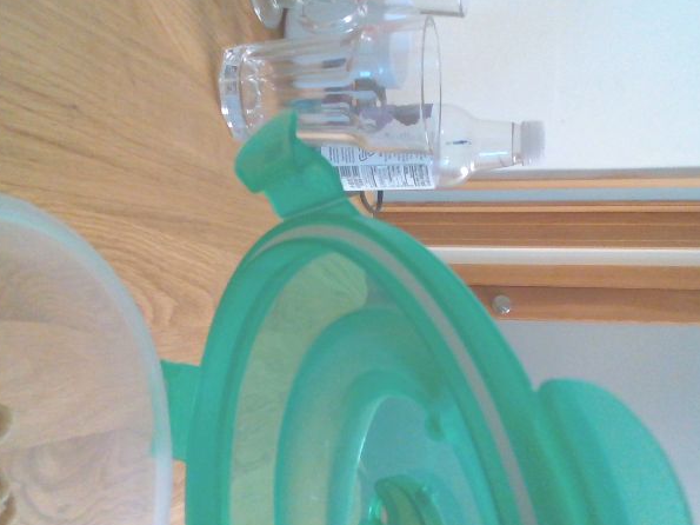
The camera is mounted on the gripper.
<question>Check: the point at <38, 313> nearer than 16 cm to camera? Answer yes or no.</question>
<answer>No</answer>
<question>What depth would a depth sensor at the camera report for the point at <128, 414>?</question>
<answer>36.3 cm</answer>
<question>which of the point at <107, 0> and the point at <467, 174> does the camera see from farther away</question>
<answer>The point at <467, 174></answer>
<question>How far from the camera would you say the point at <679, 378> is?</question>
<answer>254.9 cm</answer>
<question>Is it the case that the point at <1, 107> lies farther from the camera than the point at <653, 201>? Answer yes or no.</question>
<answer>No</answer>
